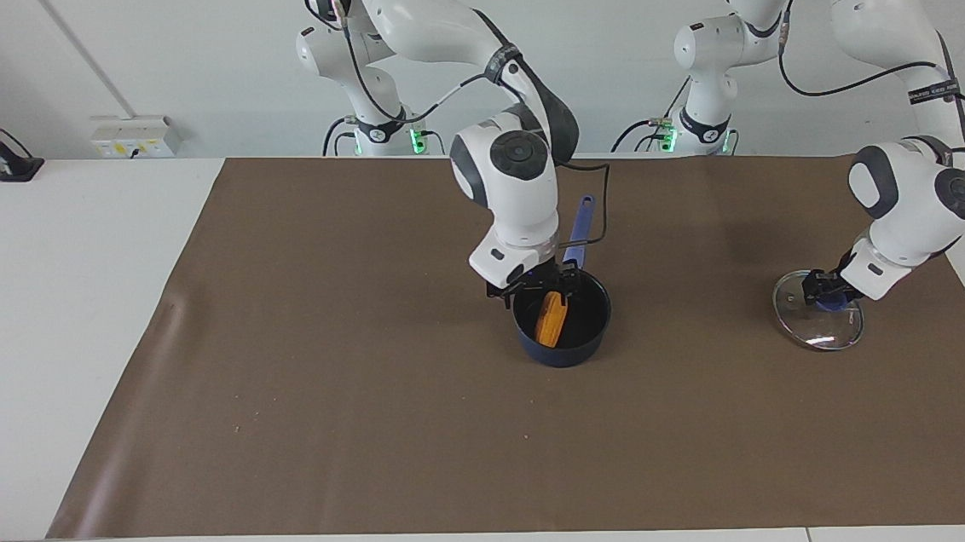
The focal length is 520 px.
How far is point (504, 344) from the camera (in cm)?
95.9
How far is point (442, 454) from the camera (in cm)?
84.1
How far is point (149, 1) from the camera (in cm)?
153.3
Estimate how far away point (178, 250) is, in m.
1.067
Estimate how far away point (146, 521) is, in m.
0.776
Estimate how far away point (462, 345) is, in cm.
95.5
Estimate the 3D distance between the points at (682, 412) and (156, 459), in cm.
85.3
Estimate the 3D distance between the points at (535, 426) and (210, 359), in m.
0.590
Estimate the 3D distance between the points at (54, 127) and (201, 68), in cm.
66.1
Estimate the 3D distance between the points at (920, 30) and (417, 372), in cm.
93.2
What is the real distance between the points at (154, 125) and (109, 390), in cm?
135.1
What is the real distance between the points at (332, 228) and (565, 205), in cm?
50.3
